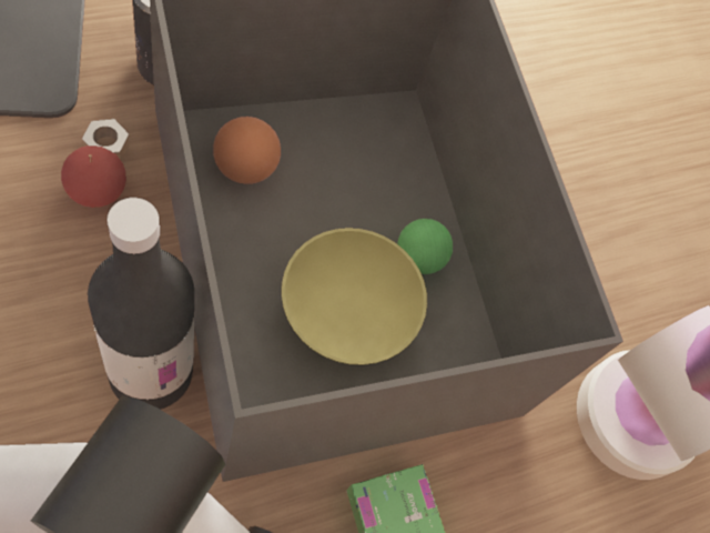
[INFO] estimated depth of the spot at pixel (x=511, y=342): 83.1 centimeters.
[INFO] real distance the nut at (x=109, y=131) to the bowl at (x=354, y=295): 30.3 centimeters.
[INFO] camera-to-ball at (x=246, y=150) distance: 83.9 centimeters.
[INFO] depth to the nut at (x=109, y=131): 88.3 centimeters.
